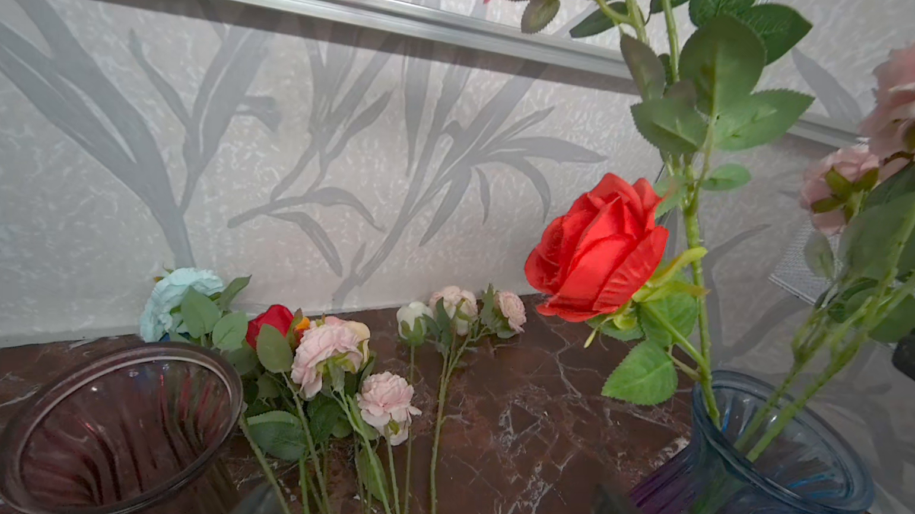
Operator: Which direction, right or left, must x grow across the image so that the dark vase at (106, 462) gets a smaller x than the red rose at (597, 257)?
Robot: right
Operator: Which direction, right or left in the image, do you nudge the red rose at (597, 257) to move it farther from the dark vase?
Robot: right
